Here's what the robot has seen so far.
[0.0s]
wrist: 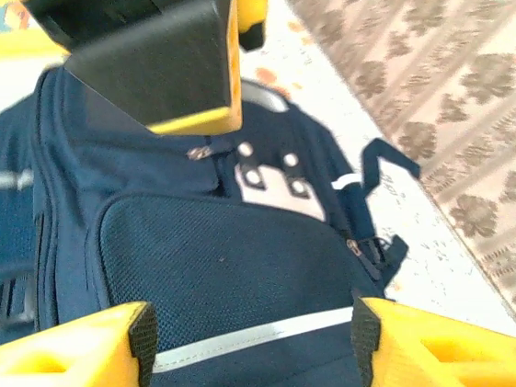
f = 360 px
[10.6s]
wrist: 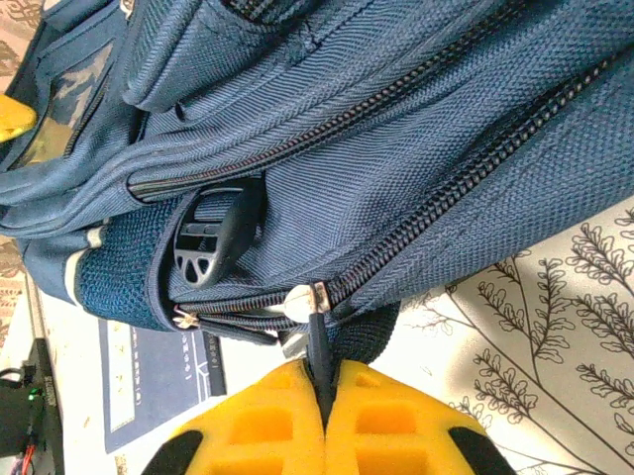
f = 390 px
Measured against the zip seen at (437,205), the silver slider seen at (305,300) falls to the left in the image.
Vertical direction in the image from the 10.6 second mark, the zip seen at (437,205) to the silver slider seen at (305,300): down.
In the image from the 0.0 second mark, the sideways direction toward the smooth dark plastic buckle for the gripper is left.
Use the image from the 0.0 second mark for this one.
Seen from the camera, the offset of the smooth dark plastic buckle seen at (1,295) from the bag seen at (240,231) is 148 millimeters to the left, 36 millimeters down and 35 millimeters back.
